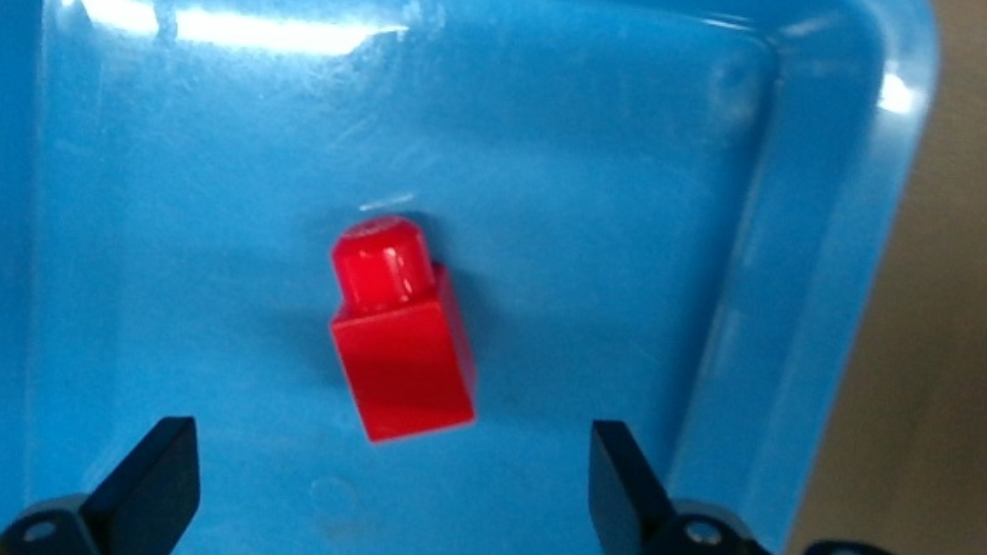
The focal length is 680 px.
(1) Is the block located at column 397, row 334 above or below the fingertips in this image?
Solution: Above.
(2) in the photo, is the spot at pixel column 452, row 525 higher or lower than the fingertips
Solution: Lower.
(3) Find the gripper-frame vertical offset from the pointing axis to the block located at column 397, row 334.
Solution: Up by 26 mm.
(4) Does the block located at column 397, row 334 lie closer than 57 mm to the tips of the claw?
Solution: Yep.
